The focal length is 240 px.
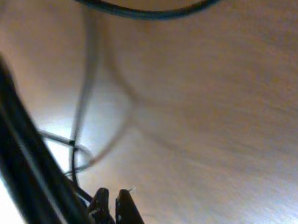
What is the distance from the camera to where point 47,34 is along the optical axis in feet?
0.495

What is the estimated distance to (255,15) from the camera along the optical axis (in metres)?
0.097

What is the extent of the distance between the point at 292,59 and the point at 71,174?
167 mm

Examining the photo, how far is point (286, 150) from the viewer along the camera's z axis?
0.353ft

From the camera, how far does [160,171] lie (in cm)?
14.4

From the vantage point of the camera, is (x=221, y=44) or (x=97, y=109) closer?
(x=221, y=44)

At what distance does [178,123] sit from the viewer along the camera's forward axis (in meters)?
0.128

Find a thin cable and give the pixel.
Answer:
[139, 11]

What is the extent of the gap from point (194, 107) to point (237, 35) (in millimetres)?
37

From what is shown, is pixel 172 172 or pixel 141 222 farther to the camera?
pixel 172 172

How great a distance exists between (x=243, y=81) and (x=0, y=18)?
0.175 meters

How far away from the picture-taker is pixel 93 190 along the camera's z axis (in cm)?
18.3

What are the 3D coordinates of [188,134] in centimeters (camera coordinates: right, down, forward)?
(2.0, 1.2, 12.7)

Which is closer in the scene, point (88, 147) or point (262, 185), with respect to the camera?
point (262, 185)

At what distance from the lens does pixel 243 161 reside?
0.118 m

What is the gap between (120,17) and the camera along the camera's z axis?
0.402 ft

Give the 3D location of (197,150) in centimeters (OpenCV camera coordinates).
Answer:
(2.5, 2.0, 12.8)

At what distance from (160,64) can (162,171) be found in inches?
2.50
